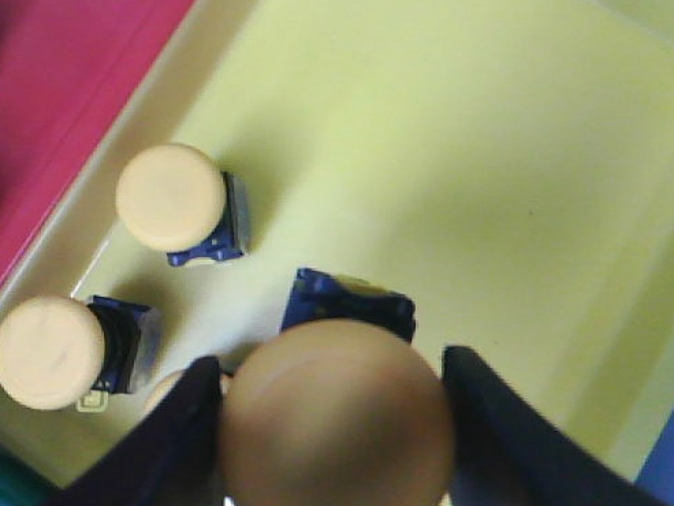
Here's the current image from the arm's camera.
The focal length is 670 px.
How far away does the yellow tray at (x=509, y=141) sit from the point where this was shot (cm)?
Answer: 30.8 cm from the camera.
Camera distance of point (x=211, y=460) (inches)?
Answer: Estimated at 3.8 in.
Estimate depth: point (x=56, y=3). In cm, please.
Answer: The camera is 32.3 cm from point (x=56, y=3).
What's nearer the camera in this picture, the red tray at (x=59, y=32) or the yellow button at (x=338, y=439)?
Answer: Pretty sure it's the yellow button.
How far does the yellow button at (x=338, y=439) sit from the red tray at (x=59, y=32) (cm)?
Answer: Best guess: 29.2 cm.
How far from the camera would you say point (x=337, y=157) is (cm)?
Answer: 31.2 cm, roughly.
